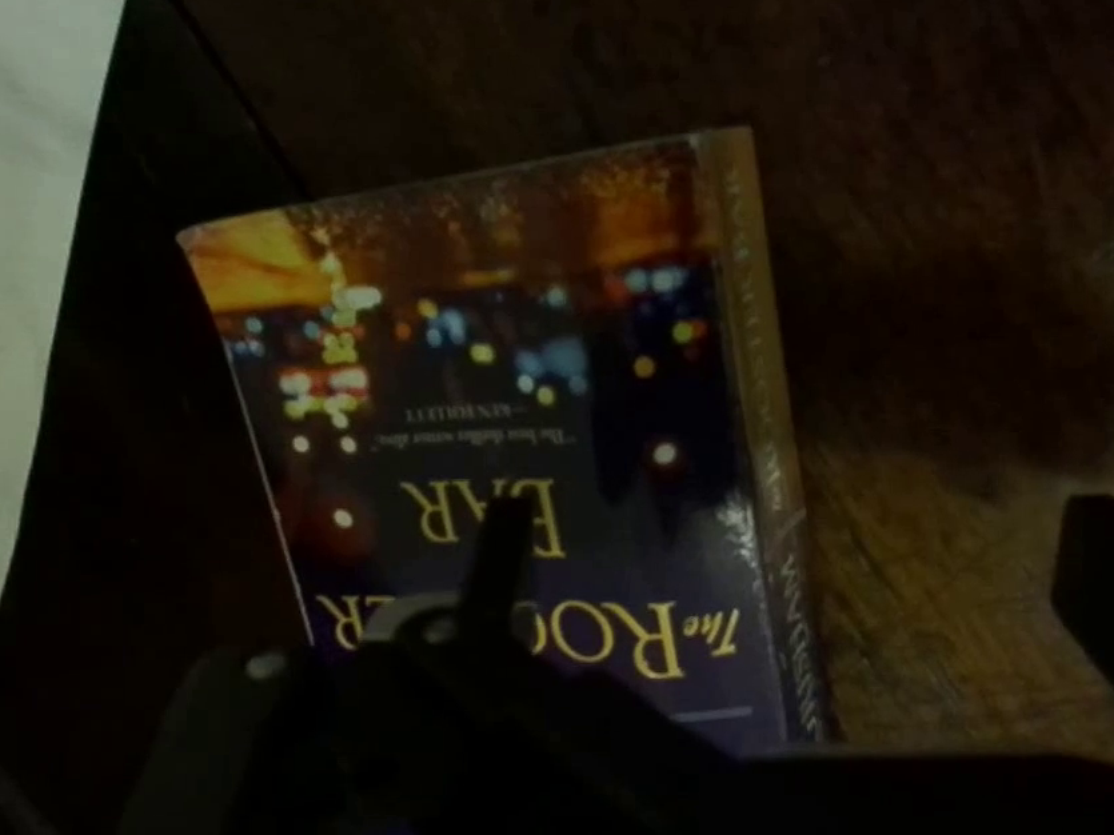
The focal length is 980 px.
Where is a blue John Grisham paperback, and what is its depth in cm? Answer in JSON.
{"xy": [498, 328], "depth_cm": 17.5}
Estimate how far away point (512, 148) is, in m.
0.20
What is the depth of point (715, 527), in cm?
17.4
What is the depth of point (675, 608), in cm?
18.0
